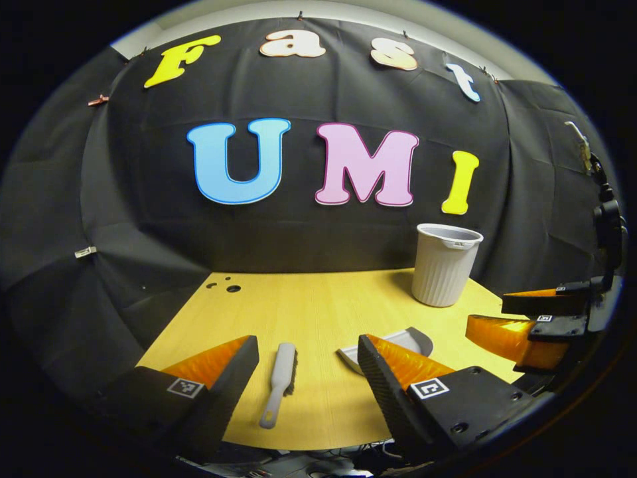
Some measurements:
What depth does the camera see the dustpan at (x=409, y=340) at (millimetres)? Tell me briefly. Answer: 300 mm, roughly.
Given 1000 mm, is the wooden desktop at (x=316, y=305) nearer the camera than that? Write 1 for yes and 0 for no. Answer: 1
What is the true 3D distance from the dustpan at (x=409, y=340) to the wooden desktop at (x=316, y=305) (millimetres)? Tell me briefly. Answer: Just about 209 mm.
